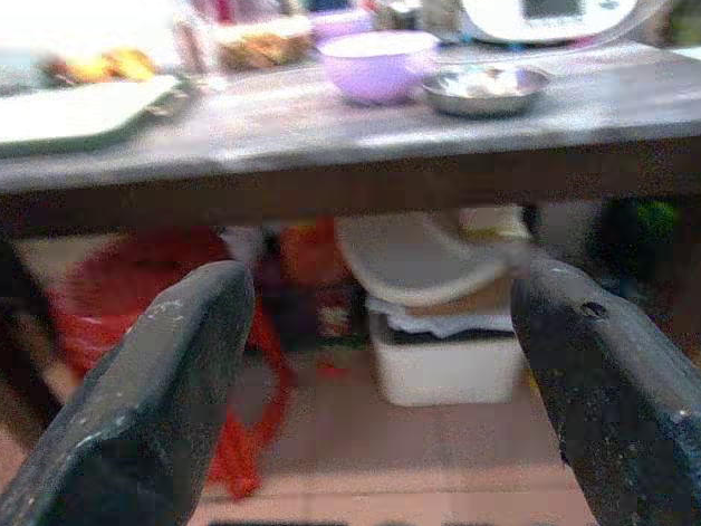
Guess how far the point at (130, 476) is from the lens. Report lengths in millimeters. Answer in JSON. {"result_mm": 58}
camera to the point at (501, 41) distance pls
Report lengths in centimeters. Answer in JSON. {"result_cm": 74}
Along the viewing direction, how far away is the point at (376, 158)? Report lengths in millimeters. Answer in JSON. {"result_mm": 424}
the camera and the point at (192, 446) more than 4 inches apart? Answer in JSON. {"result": false}
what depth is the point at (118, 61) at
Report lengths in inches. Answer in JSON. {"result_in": 28}
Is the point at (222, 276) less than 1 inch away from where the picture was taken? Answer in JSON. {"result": false}
